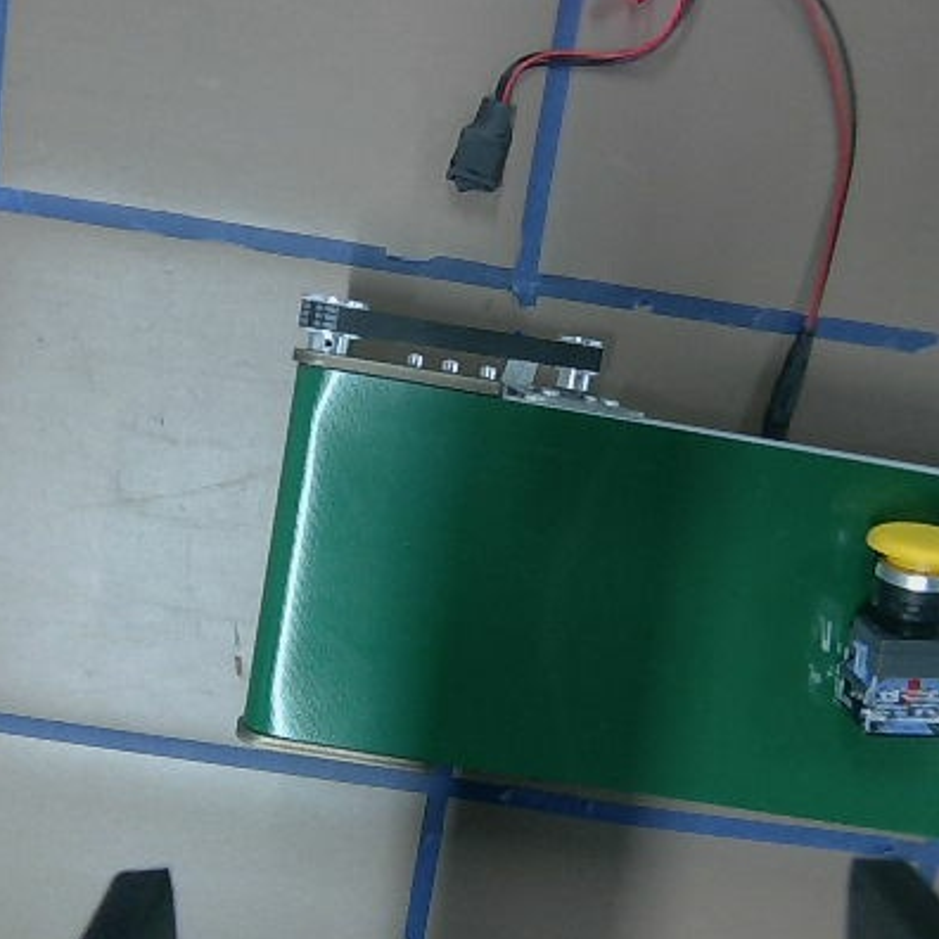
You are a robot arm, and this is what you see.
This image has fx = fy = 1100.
Relative to the claw's center line in the wrist camera, how far up or down is the yellow button in inches? Use signs: + is up. 0.3
Is the yellow button positioned to the left or right of the gripper in this frame? right
Along the approach direction, how far is the yellow button past the fingertips in inches? 10.3
